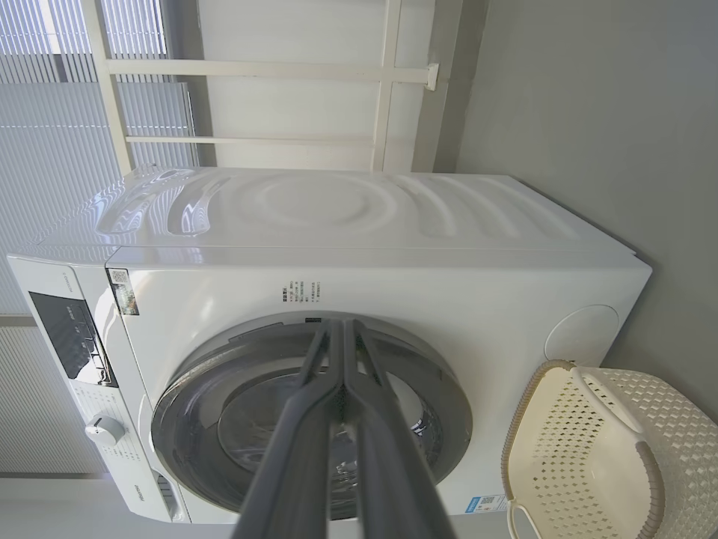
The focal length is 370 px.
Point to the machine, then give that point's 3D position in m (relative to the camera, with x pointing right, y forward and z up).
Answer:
(376,225), at (0.023, 0.512, 0.061)

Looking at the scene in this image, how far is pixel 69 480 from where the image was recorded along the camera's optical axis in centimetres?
163.5

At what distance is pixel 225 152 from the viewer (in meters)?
1.027

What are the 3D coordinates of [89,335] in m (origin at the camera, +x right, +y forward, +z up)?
(-0.344, 0.439, -0.084)

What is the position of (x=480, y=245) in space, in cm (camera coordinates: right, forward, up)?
(15.5, 48.4, 3.2)

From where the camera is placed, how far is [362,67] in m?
0.952

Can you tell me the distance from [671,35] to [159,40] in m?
1.032

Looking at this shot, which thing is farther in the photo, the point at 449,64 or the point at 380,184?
the point at 449,64

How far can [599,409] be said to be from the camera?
0.399 metres

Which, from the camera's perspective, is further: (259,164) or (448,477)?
(259,164)

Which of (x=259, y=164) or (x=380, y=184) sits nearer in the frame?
(x=380, y=184)

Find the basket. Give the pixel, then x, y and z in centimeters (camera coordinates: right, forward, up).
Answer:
(624, 457), at (39.1, 56.0, -27.9)

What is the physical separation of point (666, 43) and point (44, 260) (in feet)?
2.582

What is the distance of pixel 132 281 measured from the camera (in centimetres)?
40.4

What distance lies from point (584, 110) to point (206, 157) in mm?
911

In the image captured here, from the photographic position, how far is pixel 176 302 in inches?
16.66

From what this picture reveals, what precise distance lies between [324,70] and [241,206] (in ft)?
1.941

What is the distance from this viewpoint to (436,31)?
0.953 metres

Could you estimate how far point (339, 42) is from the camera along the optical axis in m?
0.948
